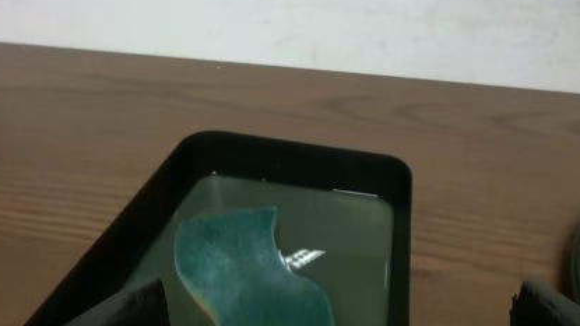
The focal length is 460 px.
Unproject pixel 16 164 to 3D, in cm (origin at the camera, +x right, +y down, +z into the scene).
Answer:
(-23.7, 0.0, 42.3)

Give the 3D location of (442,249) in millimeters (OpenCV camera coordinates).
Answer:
(115, 65, 334)

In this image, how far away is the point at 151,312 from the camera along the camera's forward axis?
0.304ft

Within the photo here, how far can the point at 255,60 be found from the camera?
613 millimetres

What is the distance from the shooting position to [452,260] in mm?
325

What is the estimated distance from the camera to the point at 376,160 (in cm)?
36.2

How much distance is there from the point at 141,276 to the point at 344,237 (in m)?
0.142

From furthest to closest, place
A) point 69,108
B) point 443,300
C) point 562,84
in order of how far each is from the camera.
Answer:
point 562,84 > point 69,108 > point 443,300

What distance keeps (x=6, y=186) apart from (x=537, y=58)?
1.932ft

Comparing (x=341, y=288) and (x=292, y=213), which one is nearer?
(x=341, y=288)

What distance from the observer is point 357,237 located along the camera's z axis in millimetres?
342

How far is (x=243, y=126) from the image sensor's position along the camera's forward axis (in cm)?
48.2

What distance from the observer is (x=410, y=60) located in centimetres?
57.7

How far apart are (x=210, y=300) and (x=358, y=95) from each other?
1.135 ft

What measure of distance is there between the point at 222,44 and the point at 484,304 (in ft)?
1.504

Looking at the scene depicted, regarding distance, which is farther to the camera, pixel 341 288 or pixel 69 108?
pixel 69 108

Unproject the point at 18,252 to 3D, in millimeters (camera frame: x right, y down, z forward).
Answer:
(-184, 61, 335)

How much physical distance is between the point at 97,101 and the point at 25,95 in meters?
0.079

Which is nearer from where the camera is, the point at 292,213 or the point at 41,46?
the point at 292,213

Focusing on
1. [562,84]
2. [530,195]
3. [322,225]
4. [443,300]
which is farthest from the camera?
[562,84]

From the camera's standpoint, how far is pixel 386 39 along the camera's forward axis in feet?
1.858

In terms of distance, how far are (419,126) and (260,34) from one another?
24.3cm

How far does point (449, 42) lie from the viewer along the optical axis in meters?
0.554
